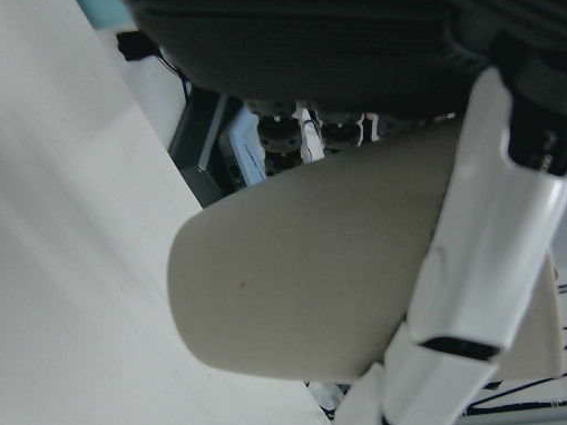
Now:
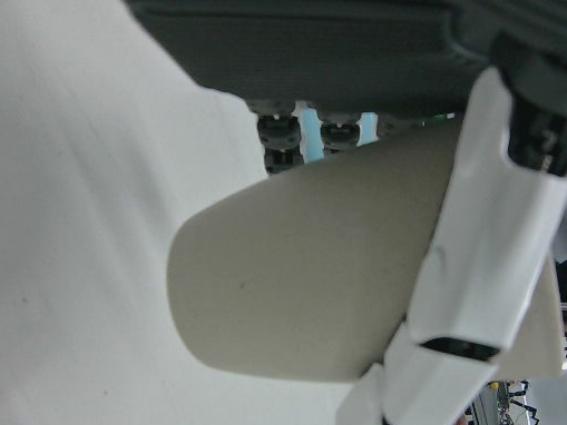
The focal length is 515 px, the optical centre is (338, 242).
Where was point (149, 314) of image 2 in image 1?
out of view
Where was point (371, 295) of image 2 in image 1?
moved
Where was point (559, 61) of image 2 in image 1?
on the gripper
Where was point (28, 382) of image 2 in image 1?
out of view
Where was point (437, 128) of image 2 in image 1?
on the gripper
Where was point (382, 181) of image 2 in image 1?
moved
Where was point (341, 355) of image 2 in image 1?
moved
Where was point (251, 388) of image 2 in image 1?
out of view
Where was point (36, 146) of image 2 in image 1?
out of view
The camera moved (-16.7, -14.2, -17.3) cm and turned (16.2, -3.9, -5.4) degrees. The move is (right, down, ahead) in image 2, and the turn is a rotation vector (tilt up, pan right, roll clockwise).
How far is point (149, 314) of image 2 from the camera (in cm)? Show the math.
In image 1: out of view, so can't triangulate
Depth ~ 29.2 cm
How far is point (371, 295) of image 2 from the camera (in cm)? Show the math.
In image 1: it moved, so can't triangulate
Depth ~ 11.0 cm
